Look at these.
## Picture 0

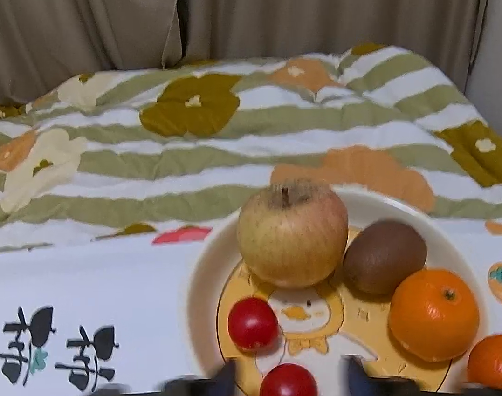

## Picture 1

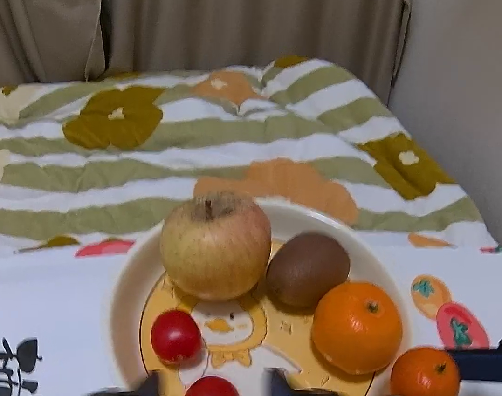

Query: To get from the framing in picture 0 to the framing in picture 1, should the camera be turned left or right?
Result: right
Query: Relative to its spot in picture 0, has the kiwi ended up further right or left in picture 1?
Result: left
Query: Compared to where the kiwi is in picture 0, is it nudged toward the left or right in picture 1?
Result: left
